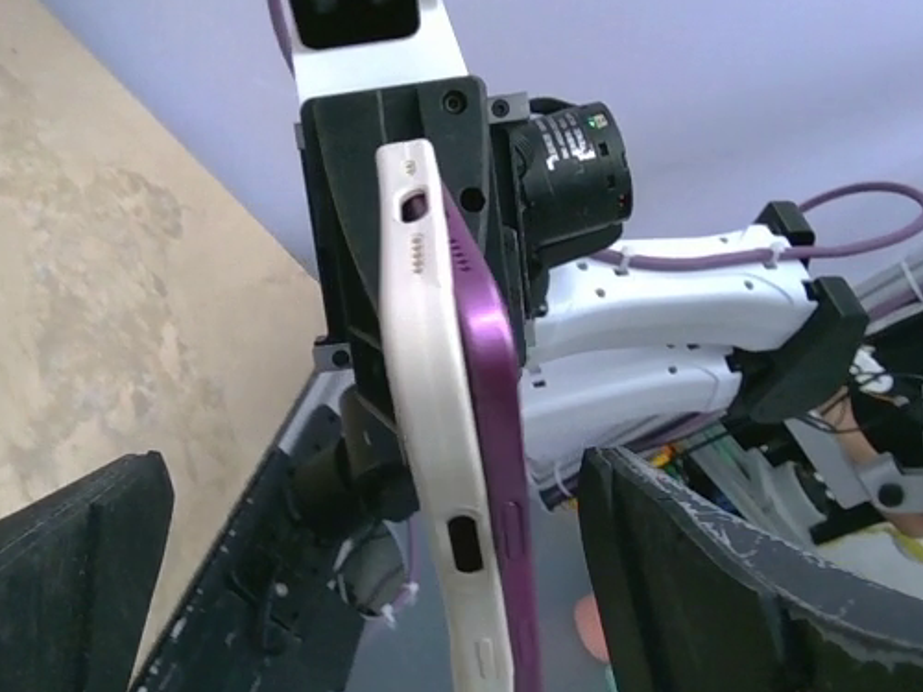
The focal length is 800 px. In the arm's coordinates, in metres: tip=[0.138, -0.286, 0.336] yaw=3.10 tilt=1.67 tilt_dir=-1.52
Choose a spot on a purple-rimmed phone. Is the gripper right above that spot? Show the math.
Purple-rimmed phone: pixel (479, 301)
Where the gripper would land: (376, 466)
Offset right in the picture ≈ -0.012 m (as if seen from straight overhead; perspective puts the point's pixel right of the landing spot)
Offset up in the picture ≈ 0.004 m
Picture right, in the arm's axes = (cos(yaw), sin(yaw)) = (cos(3.10), sin(3.10)) = (-0.999, 0.042)
Picture up, in the arm's axes = (-sin(yaw), cos(yaw)) = (-0.042, -0.999)
Move = offset right × picture right + offset up × picture up = -0.012 × (-0.999, 0.042) + 0.004 × (-0.042, -0.999) = (0.012, -0.005) m
New position = tip + move = (0.138, -0.286) + (0.012, -0.005) = (0.150, -0.291) m
Length of the move = √(0.012² + (-0.005)²) = 0.013 m
Lined up (within 0.02 m)? 0.013 < 0.02, so yes
